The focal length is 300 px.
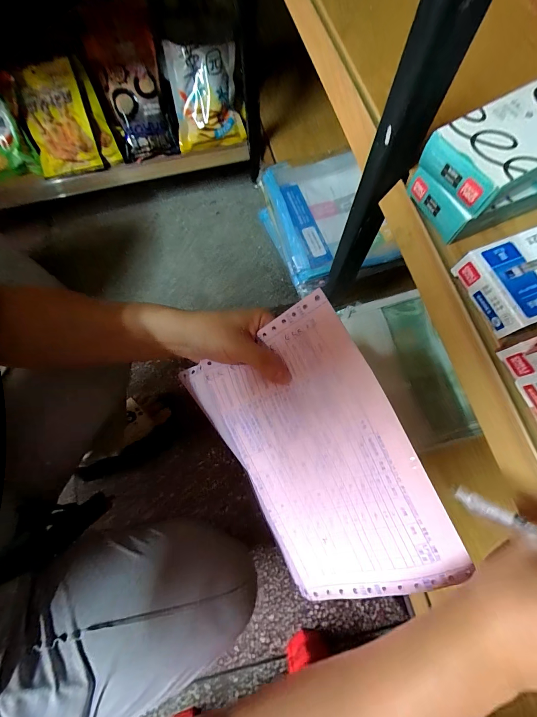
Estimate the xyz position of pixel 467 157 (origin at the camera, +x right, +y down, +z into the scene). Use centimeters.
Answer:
(14.5, -14.6, 22.1)

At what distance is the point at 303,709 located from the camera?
0.636 feet

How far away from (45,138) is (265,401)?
88.2cm

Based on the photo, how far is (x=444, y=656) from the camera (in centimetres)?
18.7

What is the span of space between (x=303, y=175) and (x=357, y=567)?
24.64 inches

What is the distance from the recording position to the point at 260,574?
2.019ft

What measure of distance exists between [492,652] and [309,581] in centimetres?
13.7

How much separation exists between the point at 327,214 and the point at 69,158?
25.37 inches

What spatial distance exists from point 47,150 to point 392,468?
98.1cm

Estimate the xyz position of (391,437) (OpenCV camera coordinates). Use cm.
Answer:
(9.2, 5.9, 23.1)

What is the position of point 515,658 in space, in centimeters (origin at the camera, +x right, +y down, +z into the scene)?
(13.5, 16.4, 17.3)

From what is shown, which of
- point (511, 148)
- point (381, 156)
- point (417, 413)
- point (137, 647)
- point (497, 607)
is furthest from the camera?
point (417, 413)

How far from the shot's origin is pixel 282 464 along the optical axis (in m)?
0.272

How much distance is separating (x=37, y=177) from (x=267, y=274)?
0.634 meters

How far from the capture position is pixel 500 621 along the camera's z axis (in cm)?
17.9

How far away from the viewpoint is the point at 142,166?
76.5cm

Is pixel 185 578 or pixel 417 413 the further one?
pixel 417 413

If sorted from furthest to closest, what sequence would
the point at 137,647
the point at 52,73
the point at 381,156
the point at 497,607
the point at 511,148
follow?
1. the point at 52,73
2. the point at 137,647
3. the point at 381,156
4. the point at 511,148
5. the point at 497,607

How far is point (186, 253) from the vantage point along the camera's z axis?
0.884 meters

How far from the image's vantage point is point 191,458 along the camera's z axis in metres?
0.693

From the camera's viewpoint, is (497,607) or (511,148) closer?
(497,607)

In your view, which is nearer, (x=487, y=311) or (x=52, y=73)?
(x=487, y=311)

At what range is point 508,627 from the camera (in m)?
0.176
